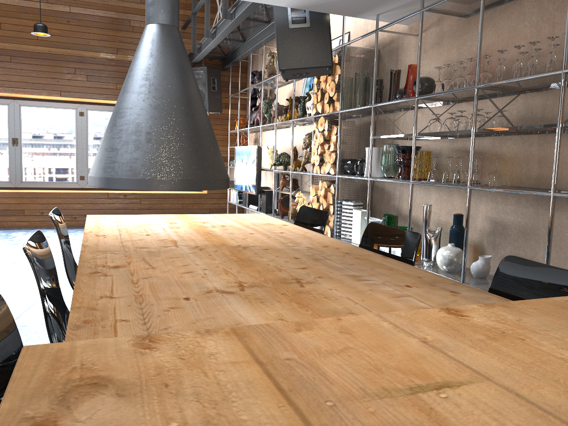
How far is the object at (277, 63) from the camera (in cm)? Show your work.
Endpoints: (276, 51), (279, 74)
True size ≈ 28.3 cm
Size in the image = √((279 − 276)² + (74 − 51)²) = 23 px
Focal length ≈ 490 px
Depth = focal length × true size / size in the image = 490 × 28.3 / 23 = 602.9 cm
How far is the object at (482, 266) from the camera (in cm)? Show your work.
Endpoints: (482, 255), (482, 278)
True size ≈ 14.6 cm
Size in the image = 278 − 255 = 23 px
Depth = focal length × true size / size in the image = 490 × 14.6 / 23 = 311.0 cm
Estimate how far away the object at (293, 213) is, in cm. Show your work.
Endpoints: (294, 202), (292, 221)
True size ≈ 22.1 cm
Size in the image = √((294 − 292)² + (221 − 202)²) = 19 px
Depth = focal length × true size / size in the image = 490 × 22.1 / 19 = 569.9 cm
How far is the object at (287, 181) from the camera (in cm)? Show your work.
Endpoints: (280, 182), (298, 182)
True size ≈ 22.2 cm
Size in the image = 298 − 280 = 18 px
Depth = focal length × true size / size in the image = 490 × 22.2 / 18 = 604.3 cm
